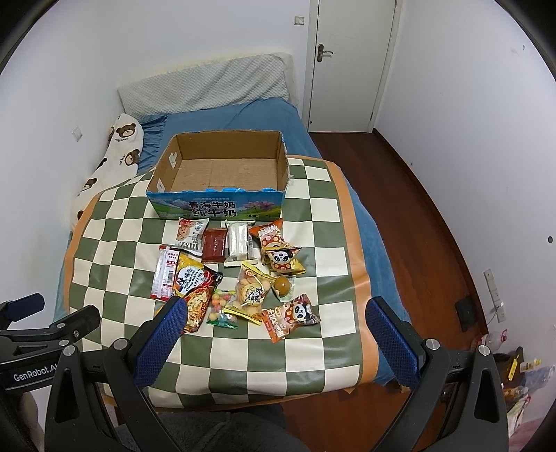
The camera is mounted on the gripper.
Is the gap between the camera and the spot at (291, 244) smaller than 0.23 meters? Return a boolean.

false

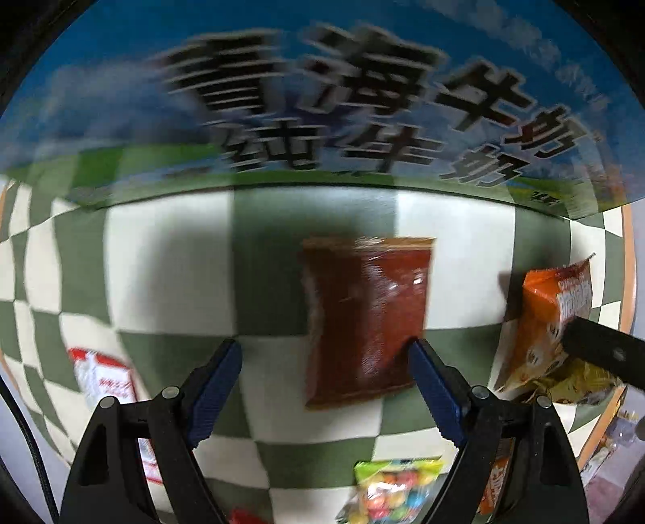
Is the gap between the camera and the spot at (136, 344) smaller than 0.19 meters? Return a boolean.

true

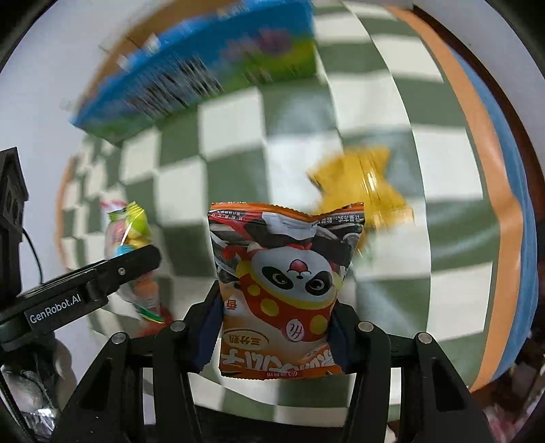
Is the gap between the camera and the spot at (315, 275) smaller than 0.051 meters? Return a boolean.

false

